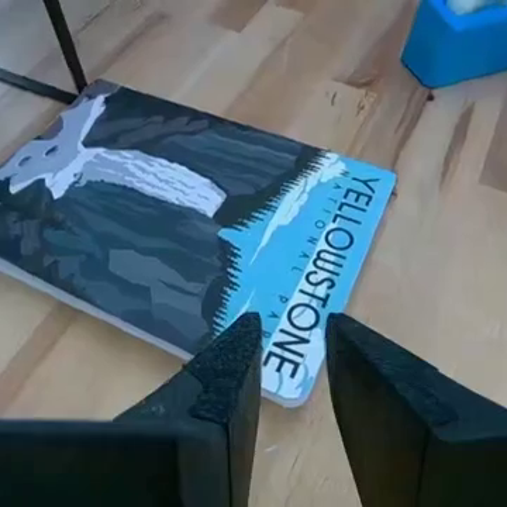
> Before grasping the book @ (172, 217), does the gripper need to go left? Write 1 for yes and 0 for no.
1
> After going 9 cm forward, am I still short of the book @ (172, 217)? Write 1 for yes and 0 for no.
1
